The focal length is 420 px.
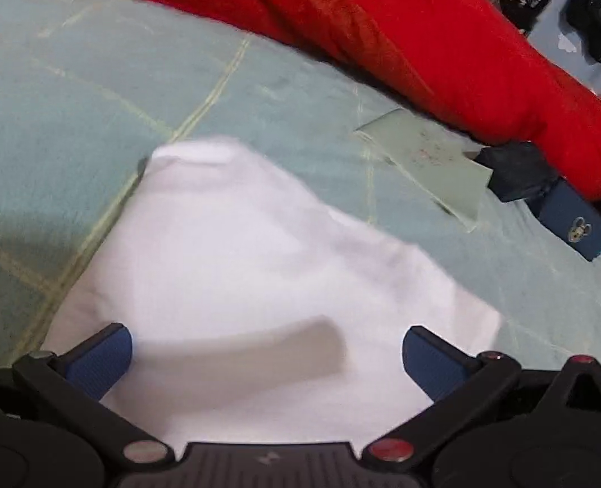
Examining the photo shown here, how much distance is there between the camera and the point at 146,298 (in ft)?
0.496

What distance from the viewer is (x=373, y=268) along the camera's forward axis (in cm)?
23.0

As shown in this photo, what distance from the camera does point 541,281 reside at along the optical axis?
0.446 metres

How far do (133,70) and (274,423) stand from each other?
285 millimetres

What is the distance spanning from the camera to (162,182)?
0.192 meters

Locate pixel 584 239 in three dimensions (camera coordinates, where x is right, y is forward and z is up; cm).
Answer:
(50.2, 61.6, 0.4)

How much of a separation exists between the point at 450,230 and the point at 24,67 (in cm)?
39.6

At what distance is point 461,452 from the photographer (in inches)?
2.31

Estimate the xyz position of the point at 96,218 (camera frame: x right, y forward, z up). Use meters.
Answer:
(-0.101, 0.191, 0.012)

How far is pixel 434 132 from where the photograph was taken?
23.13 inches

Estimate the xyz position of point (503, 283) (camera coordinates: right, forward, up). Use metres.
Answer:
(0.203, 0.384, -0.040)

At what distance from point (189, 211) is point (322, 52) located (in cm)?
43.2

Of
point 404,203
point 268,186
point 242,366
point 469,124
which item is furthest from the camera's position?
point 469,124

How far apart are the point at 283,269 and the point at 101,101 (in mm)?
175

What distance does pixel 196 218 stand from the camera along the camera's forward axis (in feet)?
0.618

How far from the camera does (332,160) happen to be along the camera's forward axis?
0.363 m

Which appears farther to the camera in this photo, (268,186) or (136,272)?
(268,186)

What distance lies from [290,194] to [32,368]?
0.173 metres

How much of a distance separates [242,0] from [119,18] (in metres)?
0.153

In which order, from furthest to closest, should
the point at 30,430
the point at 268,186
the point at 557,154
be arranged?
the point at 557,154, the point at 268,186, the point at 30,430

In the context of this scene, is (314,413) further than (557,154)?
No

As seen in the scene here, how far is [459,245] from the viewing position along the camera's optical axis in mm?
385

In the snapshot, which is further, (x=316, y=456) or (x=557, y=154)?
(x=557, y=154)
